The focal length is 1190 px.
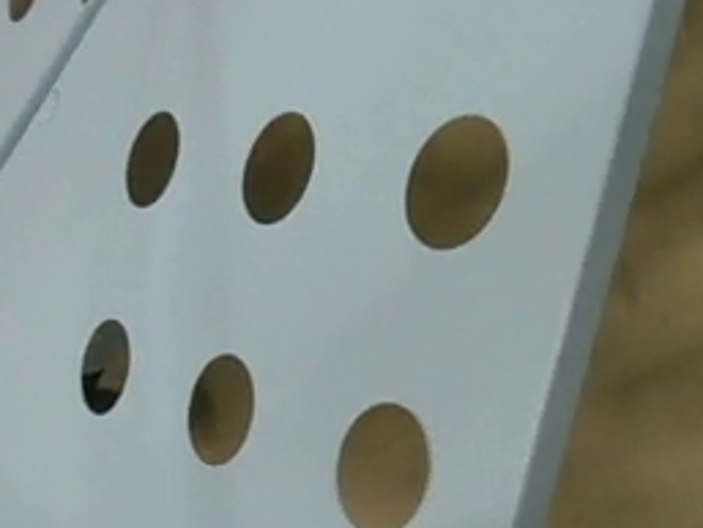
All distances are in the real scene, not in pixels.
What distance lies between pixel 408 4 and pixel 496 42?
0.074 feet

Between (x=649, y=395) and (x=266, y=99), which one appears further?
(x=649, y=395)

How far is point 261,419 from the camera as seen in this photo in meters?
0.19

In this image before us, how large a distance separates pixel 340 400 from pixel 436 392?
20 millimetres

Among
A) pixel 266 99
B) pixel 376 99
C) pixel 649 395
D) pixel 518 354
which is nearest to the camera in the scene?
pixel 518 354

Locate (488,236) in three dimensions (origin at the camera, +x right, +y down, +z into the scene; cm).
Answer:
(1.8, -0.3, 16.5)

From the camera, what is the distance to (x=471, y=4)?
180 mm

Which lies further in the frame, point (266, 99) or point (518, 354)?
point (266, 99)

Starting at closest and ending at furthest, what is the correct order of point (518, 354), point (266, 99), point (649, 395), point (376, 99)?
1. point (518, 354)
2. point (376, 99)
3. point (266, 99)
4. point (649, 395)

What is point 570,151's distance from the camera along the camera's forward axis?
0.519ft

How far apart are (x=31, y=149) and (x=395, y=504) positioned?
0.509 ft

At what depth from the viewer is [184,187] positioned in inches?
8.91

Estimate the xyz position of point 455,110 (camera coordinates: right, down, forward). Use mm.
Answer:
(14, -21, 177)

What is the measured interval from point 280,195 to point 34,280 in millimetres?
86

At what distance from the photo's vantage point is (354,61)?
0.648 ft

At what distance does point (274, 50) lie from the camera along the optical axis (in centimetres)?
21.5

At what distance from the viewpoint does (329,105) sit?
20.0 centimetres

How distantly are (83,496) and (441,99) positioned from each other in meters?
0.11

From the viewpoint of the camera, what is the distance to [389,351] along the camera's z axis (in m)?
0.17

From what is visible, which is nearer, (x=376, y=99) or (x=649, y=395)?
(x=376, y=99)

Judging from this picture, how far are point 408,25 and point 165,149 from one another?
6.5cm

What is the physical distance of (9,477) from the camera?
9.88 inches

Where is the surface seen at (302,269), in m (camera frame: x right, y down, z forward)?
(-0.008, 0.001, 0.194)
